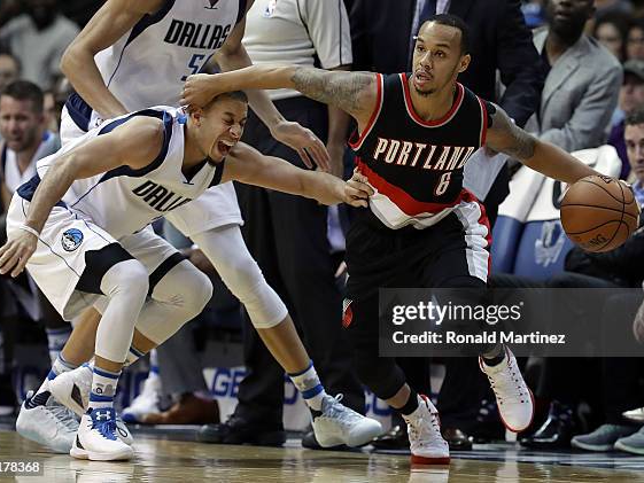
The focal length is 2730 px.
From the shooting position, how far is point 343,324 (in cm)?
1222

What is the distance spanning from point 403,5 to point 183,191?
8.72 feet

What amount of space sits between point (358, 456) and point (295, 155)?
184 centimetres

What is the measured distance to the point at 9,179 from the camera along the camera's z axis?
18.7m

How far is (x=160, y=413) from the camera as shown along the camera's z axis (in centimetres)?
1687

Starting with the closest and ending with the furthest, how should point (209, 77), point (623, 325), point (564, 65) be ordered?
point (209, 77)
point (623, 325)
point (564, 65)

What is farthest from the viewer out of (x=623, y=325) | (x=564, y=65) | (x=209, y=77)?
(x=564, y=65)

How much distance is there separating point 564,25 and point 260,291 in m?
4.28

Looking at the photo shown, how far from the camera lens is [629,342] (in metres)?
13.9

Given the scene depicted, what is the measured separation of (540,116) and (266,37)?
9.68 ft

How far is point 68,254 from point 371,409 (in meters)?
4.33

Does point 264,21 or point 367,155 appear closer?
point 367,155

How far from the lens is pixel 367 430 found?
12579mm

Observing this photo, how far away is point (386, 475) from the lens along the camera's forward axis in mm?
10915

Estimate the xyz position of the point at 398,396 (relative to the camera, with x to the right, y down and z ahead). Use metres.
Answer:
(0.34, 0.68, 12.03)

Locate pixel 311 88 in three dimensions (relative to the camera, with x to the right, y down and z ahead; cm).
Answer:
(-4, -64, 1141)

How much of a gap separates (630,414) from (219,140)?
2848 mm

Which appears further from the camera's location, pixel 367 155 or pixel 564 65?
pixel 564 65

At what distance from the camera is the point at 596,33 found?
20.3 metres

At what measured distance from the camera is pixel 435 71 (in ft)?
37.0

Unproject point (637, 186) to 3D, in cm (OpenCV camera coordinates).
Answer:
(170, -30, 1474)

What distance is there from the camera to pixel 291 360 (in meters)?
12.8

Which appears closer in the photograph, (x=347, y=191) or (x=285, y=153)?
(x=347, y=191)
